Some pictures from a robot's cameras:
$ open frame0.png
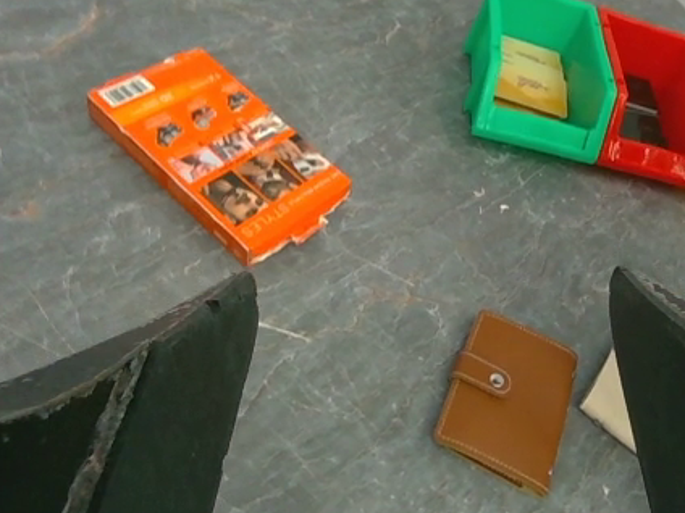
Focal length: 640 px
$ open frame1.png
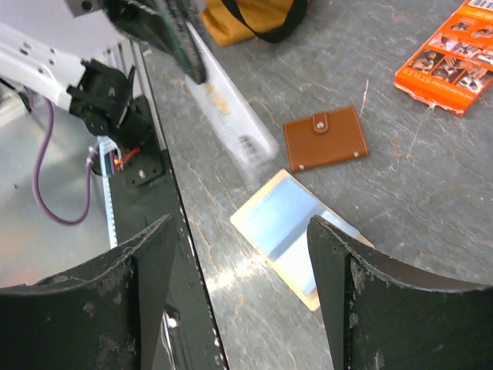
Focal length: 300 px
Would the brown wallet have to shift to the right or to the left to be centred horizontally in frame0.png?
Left.
